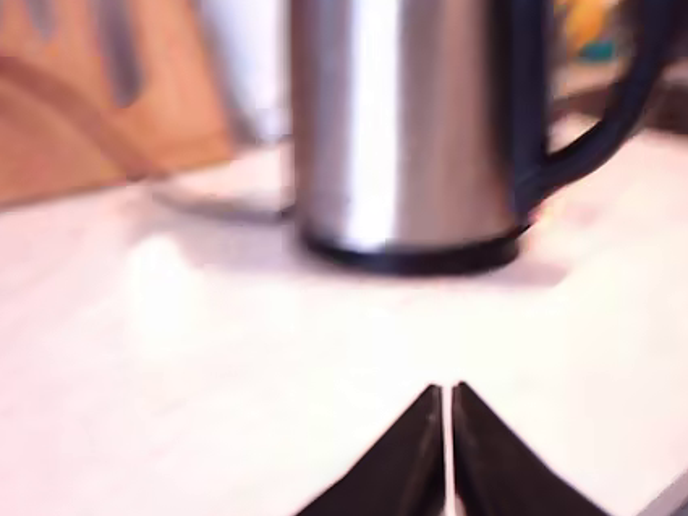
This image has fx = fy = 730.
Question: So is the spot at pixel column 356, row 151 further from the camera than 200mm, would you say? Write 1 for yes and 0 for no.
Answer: 1

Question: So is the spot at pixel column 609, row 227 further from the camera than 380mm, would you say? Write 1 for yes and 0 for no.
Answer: 1

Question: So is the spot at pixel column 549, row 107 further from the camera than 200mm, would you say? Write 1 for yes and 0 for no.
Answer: 1

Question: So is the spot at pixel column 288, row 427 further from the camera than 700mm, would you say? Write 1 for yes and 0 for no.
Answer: 0

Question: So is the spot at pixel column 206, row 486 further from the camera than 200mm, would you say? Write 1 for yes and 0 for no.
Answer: 1

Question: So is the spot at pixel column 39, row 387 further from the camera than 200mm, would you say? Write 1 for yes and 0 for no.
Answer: 1

